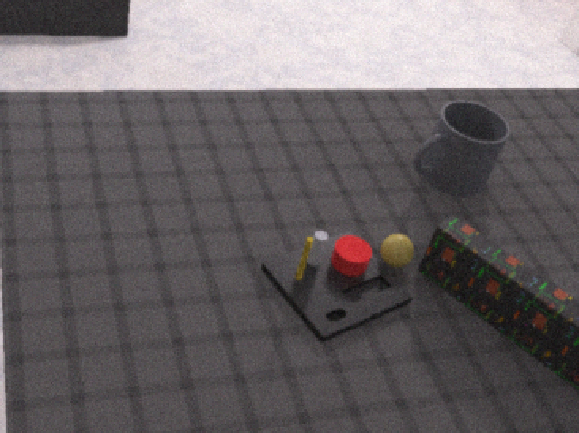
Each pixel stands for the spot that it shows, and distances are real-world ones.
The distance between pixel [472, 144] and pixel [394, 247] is 7 inches.
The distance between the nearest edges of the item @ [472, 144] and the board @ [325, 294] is 5 inches.
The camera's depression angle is 41°.
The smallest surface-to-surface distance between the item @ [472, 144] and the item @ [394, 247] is 5 inches.
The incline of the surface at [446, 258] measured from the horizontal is 90°.
